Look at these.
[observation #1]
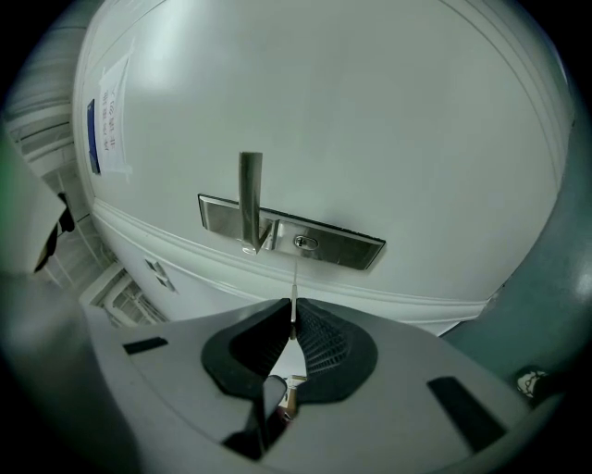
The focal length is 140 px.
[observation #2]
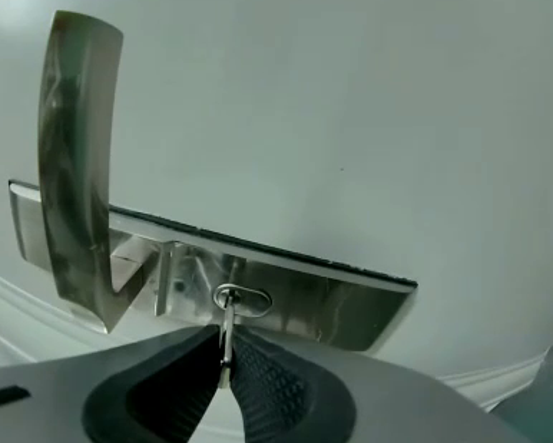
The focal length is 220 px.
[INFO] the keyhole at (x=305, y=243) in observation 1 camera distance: 212 millimeters
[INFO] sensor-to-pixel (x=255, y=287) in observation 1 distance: 295 millimeters
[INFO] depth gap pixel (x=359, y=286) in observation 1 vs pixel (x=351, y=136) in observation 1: 128 millimeters
